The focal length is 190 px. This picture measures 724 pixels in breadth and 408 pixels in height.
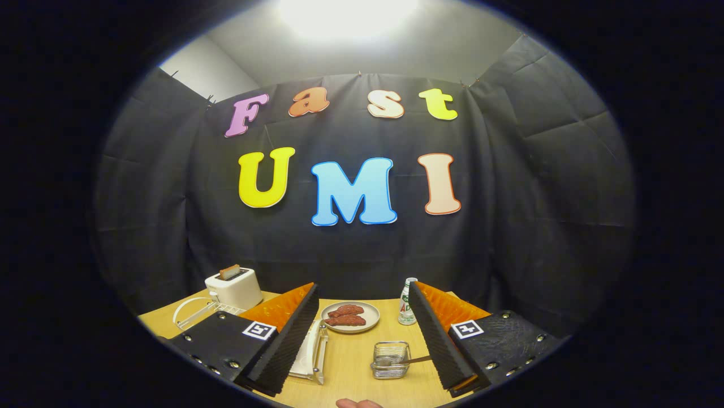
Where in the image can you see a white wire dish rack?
[195,311]

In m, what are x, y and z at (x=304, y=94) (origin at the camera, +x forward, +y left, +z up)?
(0.770, 0.338, 0.723)

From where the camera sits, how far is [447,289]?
0.73 metres

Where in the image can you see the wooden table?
(350,380)

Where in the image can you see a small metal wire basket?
[391, 361]

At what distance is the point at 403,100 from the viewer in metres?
0.77

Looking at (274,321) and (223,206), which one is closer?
(274,321)

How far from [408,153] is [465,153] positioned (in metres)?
0.29

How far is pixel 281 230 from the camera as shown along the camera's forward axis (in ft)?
2.43

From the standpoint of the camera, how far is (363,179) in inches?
29.45

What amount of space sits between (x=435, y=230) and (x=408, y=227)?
0.386 ft

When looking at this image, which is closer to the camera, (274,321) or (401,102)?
(274,321)

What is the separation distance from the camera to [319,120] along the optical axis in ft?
2.51

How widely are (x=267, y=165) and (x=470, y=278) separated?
3.741 ft

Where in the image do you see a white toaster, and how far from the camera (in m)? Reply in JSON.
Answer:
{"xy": [234, 288], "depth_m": 0.449}

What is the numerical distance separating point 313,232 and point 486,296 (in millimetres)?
944

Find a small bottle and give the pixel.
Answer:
[406, 303]

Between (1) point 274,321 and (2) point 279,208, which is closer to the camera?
(1) point 274,321

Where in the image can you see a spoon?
[417,360]

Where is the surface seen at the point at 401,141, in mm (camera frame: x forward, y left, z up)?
(758, -152, 352)

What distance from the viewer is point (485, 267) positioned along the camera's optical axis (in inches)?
28.79

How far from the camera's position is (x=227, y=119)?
75.2 centimetres

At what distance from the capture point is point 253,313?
80mm
